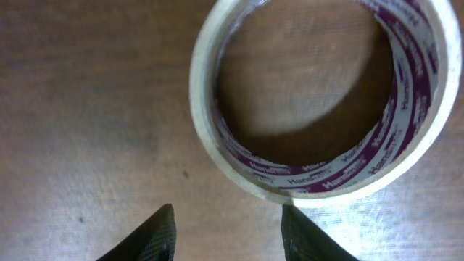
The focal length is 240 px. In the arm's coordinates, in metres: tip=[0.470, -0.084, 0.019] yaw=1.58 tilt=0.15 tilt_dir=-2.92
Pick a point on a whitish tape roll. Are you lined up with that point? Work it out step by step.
Whitish tape roll: at (417, 22)
Spot straight below the gripper: (231, 183)
Gap right in the picture ≈ 0.064 m
Gap up in the picture ≈ 0.073 m
Picture right, in the arm's axes = (cos(yaw), sin(yaw)) = (cos(1.58), sin(1.58)) = (-0.009, 1.000)
Picture up, in the arm's axes = (-sin(yaw), cos(yaw)) = (-1.000, -0.009)
Move = gap right × picture right + gap up × picture up = 0.064 × (-0.009, 1.000) + 0.073 × (-1.000, -0.009) = (-0.074, 0.063) m
Target = tip + move = (0.470, -0.084) + (-0.074, 0.063) = (0.396, -0.021) m
Length of the move = √((-0.074)² + 0.063²) = 0.097 m
Lined up (within 0.02 m)? 0.097 ≥ 0.02, so no
